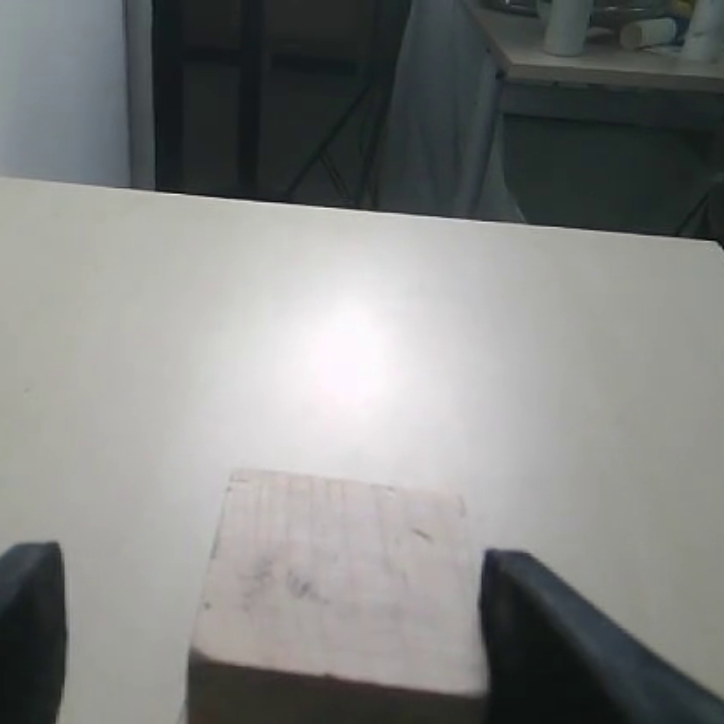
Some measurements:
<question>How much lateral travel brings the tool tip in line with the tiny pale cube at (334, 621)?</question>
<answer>Right: 0.7 cm</answer>
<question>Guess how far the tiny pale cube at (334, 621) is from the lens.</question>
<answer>11.1 cm</answer>
